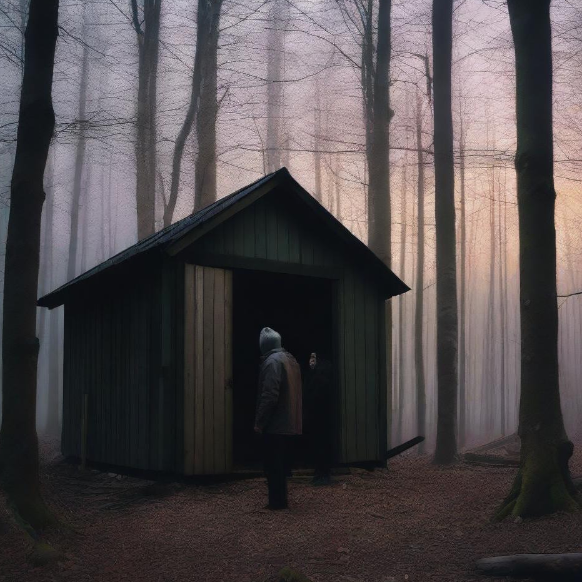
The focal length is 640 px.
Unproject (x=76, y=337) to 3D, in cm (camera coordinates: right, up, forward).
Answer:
(-370, -81, 1109)

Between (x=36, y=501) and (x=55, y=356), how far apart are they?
79.2ft

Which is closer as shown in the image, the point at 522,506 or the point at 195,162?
the point at 522,506

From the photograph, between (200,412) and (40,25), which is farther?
(200,412)

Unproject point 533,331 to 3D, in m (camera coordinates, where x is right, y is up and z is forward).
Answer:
(2.58, -0.43, 6.83)

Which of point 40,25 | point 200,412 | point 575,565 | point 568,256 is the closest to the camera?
point 575,565

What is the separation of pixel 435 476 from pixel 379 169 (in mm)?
7303

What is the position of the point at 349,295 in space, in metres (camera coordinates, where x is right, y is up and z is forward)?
(0.92, -0.07, 10.07)

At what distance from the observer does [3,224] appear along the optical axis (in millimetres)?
34912

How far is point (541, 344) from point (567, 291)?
29.8m

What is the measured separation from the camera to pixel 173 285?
8.46 metres

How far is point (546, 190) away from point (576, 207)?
24.8 m

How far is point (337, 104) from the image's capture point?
2746cm

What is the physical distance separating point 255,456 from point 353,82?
39.3 ft

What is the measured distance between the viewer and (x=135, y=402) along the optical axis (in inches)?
354

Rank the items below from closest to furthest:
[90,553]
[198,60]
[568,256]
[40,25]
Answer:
[90,553] < [40,25] < [198,60] < [568,256]

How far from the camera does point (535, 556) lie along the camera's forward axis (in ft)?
16.0

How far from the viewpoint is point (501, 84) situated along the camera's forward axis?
79.0 feet

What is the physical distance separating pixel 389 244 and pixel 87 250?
2770 cm

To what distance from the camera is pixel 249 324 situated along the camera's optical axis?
1211 centimetres

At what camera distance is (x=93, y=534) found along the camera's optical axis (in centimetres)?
636

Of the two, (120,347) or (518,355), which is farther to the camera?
(518,355)

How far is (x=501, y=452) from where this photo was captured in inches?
596
